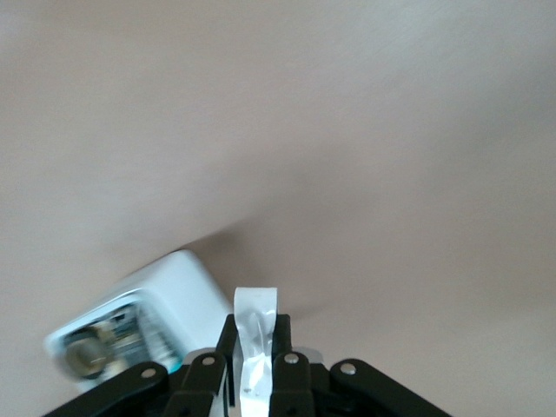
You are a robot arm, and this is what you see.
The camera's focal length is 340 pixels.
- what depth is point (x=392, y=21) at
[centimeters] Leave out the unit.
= 33.0
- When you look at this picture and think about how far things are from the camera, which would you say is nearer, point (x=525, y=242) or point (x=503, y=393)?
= point (x=525, y=242)
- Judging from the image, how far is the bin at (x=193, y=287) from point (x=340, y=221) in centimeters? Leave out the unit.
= 19.5
